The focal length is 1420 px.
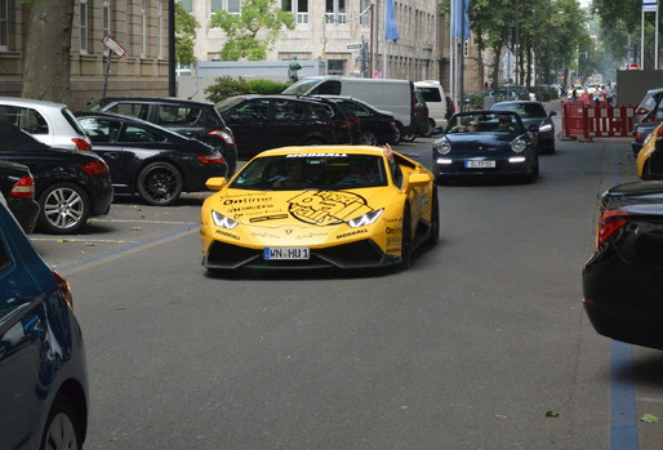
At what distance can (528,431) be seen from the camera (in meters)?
6.95

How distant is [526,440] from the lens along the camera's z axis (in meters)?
6.75

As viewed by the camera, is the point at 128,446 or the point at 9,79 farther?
the point at 9,79

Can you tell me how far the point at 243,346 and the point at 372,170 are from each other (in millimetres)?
4915

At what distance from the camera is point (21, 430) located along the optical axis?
4.60m

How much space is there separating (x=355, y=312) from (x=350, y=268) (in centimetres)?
225

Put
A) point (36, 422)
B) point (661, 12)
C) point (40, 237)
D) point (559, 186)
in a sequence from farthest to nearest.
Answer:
point (661, 12)
point (559, 186)
point (40, 237)
point (36, 422)

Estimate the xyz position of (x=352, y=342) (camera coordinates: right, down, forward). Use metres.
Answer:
(0.14, 0.78, 9.50)

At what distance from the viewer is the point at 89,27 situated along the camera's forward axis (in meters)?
47.7

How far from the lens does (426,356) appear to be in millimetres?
8989

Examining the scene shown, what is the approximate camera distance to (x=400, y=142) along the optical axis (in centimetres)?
4830

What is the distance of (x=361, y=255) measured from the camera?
42.2 ft

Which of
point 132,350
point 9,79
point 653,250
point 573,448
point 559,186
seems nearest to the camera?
point 573,448

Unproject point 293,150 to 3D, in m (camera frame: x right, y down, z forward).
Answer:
(-0.39, -0.76, 14.47)

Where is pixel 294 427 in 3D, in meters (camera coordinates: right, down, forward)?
(-0.18, 1.00, 7.00)

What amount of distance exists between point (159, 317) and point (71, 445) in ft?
17.9

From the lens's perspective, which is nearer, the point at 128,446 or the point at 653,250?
the point at 128,446

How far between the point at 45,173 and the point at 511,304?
796 cm

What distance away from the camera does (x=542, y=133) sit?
3798 cm

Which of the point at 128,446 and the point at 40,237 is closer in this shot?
the point at 128,446

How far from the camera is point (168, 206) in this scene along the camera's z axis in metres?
22.1

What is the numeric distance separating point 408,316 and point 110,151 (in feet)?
39.3

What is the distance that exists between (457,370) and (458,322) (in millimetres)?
1848
